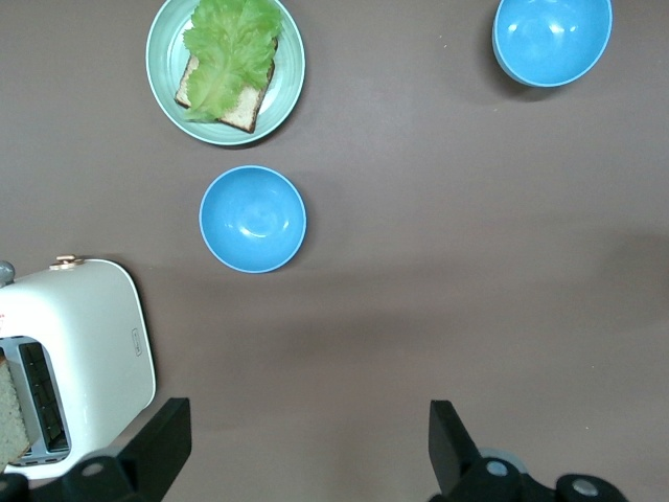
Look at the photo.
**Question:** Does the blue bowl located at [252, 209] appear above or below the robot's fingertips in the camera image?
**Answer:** In the camera image, the blue bowl located at [252, 209] is above the robot's fingertips.

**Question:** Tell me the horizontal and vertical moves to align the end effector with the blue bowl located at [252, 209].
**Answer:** Correction is 0.106 meters left and 0.090 meters up.

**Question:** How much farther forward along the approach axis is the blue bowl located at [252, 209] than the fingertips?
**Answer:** Approximately 0.393 meters.

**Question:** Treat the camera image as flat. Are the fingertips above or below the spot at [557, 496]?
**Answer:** The fingertips appear above the spot at [557, 496] in the camera image.

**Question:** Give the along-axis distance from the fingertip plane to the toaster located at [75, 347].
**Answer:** Looks like 0.265 meters.

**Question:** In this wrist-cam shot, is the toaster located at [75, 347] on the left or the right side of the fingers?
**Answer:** That's left.

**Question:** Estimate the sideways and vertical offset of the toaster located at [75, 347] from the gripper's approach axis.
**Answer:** Shift 0.273 meters left and 0.061 meters down.

